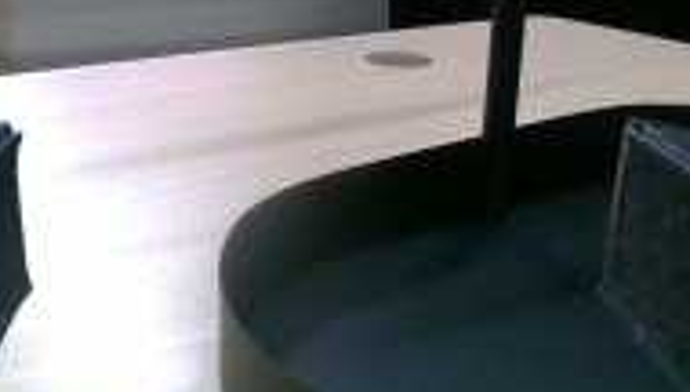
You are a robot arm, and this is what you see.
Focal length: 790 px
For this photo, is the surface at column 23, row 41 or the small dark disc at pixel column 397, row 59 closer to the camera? small dark disc at pixel column 397, row 59
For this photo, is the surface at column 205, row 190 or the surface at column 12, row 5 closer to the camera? surface at column 205, row 190
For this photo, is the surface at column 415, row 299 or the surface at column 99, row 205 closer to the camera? surface at column 415, row 299
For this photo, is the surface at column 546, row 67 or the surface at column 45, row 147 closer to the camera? surface at column 45, row 147
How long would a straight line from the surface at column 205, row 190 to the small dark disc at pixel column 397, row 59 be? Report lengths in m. 0.274
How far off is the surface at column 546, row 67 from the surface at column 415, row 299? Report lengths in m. 0.368
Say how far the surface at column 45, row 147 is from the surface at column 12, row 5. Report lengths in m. 1.144
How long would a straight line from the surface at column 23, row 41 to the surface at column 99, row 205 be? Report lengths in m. 1.237
